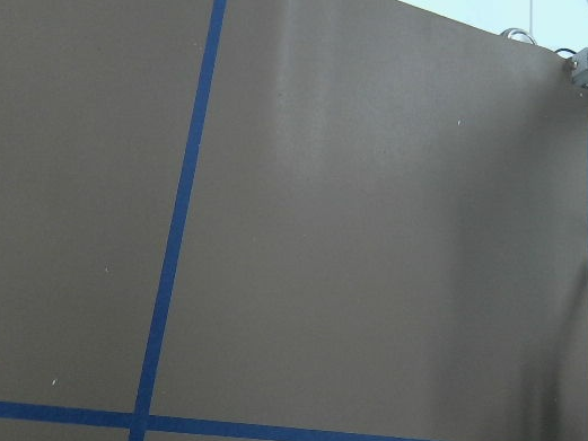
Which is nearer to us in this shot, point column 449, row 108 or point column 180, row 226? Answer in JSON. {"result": "point column 180, row 226"}
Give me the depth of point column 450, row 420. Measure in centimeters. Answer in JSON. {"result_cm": 42.4}
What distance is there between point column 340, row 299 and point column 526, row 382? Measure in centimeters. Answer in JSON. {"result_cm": 18.9}
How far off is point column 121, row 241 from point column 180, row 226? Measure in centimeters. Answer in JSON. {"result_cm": 4.3}
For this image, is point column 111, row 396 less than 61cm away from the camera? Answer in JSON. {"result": true}
